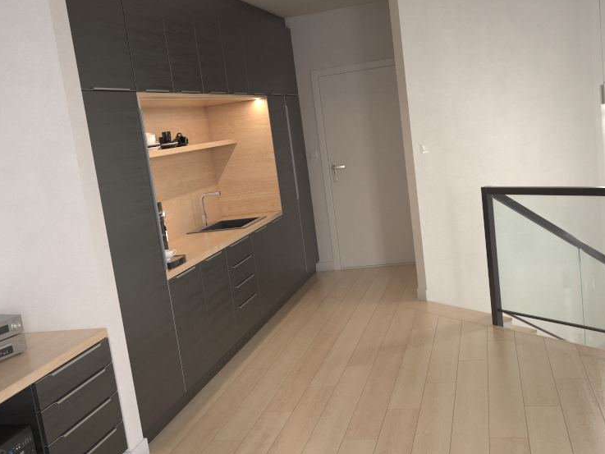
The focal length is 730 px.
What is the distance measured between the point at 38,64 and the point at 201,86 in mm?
1777

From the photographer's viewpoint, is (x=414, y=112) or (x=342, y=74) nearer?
(x=414, y=112)

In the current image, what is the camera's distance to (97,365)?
3.41 m

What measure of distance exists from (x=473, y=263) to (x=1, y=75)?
14.1 ft

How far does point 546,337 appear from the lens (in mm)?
4846

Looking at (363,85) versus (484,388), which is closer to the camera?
(484,388)

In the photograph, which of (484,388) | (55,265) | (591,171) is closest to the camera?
(55,265)

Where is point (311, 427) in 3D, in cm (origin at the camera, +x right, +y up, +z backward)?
(5, -108, -387)

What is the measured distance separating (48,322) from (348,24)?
499cm

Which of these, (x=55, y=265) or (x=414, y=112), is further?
(x=414, y=112)

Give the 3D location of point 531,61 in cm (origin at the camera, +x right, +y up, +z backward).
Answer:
(204, 147, -664)

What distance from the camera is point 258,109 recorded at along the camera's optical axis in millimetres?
6627

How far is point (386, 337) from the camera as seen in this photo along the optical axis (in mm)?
5311

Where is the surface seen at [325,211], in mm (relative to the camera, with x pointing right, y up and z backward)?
(247, 167, -7900)

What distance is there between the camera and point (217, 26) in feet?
18.0

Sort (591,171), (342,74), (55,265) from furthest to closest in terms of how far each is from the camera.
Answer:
1. (342,74)
2. (591,171)
3. (55,265)

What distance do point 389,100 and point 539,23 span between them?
1.60 metres

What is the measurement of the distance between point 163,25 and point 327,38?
3.33m

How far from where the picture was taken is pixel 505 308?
5184mm

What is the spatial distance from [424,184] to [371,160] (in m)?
1.67

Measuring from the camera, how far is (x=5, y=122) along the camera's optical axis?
11.4 ft

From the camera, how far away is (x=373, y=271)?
301 inches

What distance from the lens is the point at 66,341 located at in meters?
3.36
